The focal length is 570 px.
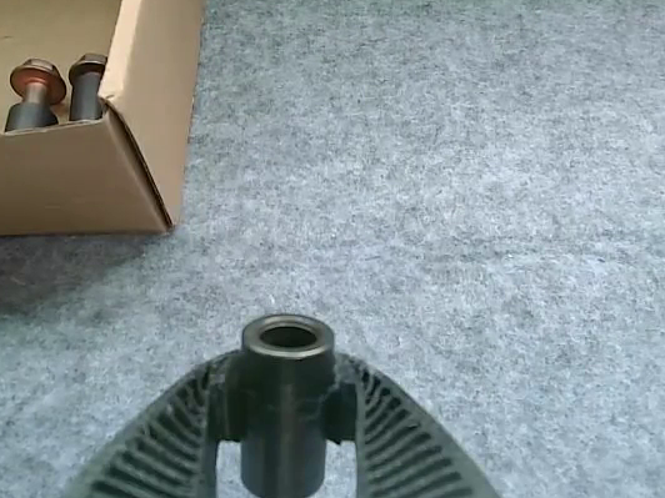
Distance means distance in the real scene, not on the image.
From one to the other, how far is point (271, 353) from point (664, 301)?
0.143m

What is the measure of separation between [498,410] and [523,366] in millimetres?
16

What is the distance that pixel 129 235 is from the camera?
20.0cm

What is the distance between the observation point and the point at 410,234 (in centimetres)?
19.9

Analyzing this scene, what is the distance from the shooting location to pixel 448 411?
16.9 cm

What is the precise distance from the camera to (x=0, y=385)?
0.570ft

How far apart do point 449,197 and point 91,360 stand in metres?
0.132

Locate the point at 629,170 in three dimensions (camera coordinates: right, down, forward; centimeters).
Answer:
(11.0, -2.9, 21.2)

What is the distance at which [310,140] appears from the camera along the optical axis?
8.70 inches

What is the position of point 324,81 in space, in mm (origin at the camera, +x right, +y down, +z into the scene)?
(-3, -70, 237)

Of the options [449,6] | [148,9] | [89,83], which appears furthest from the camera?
[449,6]

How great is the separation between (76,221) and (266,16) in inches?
5.11

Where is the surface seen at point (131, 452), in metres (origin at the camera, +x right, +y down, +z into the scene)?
(-0.031, 0.032, 0.090)

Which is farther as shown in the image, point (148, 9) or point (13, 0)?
point (13, 0)

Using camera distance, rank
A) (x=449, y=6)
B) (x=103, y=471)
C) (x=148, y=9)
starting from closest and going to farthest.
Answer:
(x=103, y=471) → (x=148, y=9) → (x=449, y=6)

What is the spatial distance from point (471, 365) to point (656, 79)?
15.2 centimetres

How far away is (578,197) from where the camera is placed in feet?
0.676

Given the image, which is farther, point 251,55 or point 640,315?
point 251,55

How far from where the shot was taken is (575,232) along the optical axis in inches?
7.82

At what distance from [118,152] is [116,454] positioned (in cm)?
9.6

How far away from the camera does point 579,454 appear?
0.162 meters

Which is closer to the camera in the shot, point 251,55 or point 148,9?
point 148,9

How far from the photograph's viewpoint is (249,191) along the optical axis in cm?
20.9
